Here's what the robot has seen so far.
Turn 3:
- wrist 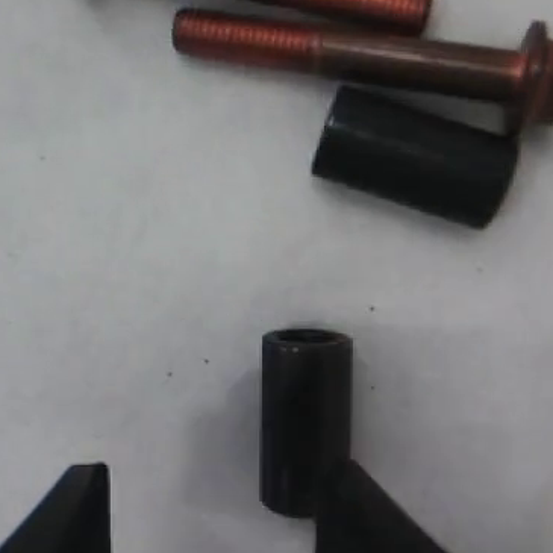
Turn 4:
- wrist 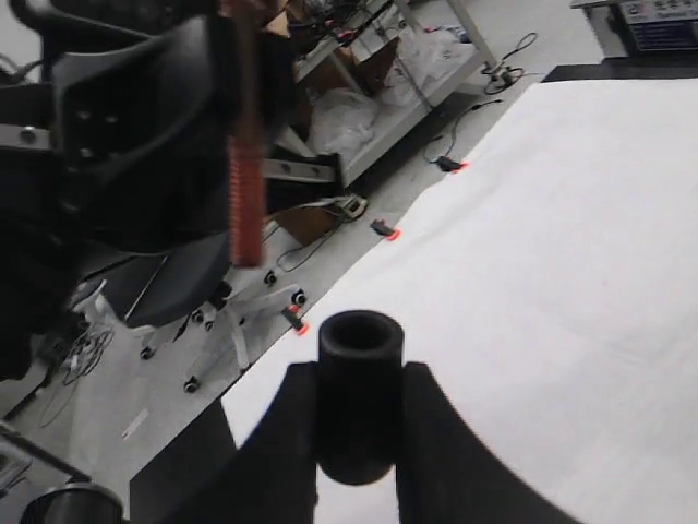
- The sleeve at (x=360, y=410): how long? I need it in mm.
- 35 mm
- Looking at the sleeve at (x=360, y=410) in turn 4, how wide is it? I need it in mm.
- 17 mm
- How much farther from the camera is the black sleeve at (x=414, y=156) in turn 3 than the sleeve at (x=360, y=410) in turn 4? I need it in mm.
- 30 mm
